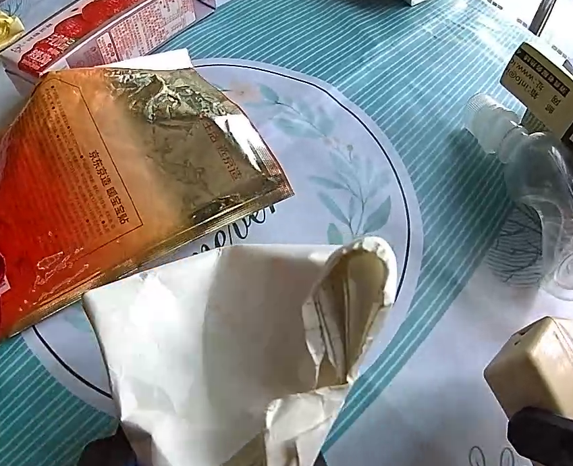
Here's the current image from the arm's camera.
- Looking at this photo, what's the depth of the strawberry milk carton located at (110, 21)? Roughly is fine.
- 8 in
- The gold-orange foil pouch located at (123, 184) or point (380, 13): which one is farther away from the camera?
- point (380, 13)
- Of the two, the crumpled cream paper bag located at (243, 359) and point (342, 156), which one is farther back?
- point (342, 156)
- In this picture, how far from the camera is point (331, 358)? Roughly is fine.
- 3 in
